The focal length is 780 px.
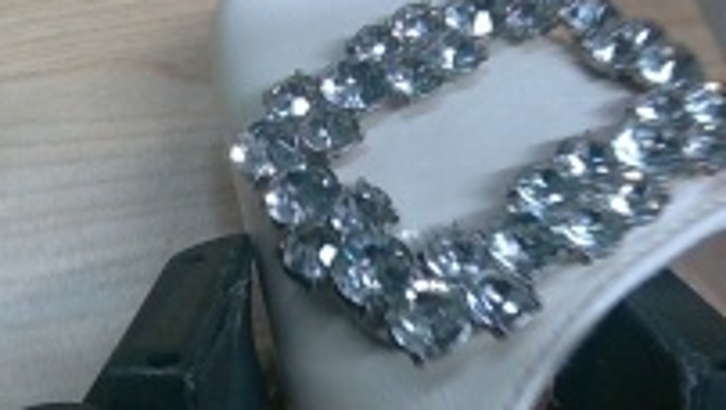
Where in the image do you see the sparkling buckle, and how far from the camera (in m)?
[483, 142], 0.087 m

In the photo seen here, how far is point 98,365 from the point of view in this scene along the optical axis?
0.115 meters

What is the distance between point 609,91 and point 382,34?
0.085 feet

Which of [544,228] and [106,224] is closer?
[544,228]

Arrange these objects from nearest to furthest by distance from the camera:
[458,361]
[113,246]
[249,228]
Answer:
[458,361]
[249,228]
[113,246]

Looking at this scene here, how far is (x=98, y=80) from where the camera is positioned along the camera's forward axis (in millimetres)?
134

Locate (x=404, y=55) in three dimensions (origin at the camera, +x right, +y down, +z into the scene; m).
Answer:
(0.005, -0.017, 0.091)

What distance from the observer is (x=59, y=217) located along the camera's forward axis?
0.403 ft

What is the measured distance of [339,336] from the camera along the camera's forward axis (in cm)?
8.2

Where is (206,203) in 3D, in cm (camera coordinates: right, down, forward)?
(-2.6, 0.0, 12.9)

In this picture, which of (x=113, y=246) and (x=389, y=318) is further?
(x=113, y=246)

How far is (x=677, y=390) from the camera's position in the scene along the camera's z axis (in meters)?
0.070

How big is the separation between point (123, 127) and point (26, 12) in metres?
0.028

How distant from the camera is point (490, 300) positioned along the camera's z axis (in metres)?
0.075

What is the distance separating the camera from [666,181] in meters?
0.081

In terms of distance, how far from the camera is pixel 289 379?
88 millimetres
